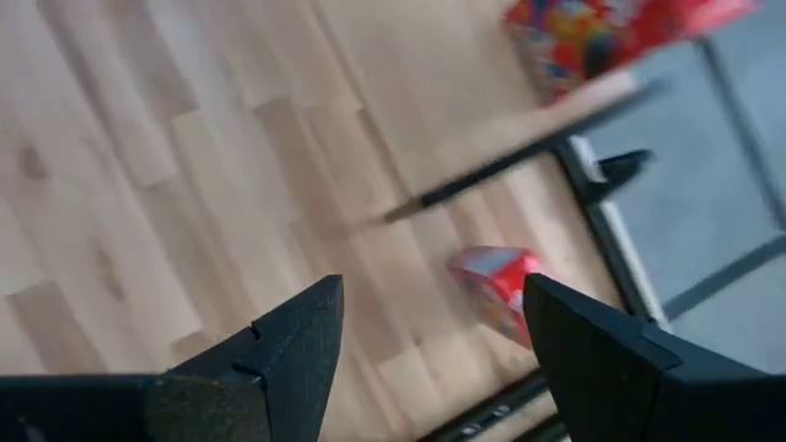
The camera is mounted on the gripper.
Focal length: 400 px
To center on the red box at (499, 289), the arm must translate right.
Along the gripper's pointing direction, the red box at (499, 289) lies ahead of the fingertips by 17.4 cm.
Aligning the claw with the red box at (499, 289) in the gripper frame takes 6.5 cm to the right and 10.0 cm down.
